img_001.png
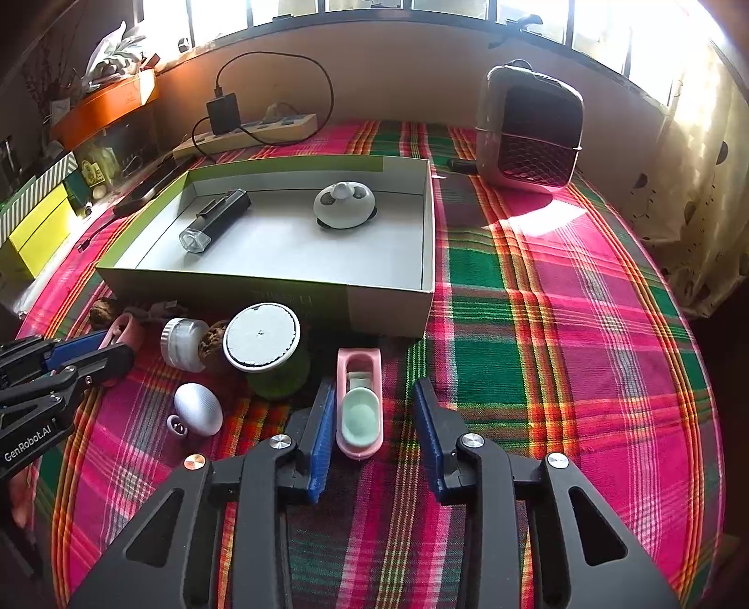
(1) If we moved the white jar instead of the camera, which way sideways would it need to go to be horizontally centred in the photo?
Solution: Right.
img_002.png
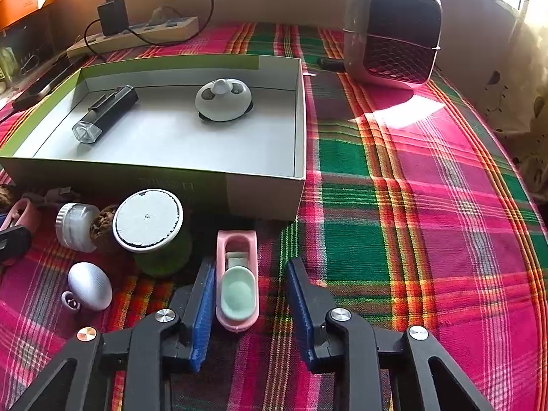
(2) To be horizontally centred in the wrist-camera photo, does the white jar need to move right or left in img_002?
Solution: Right.
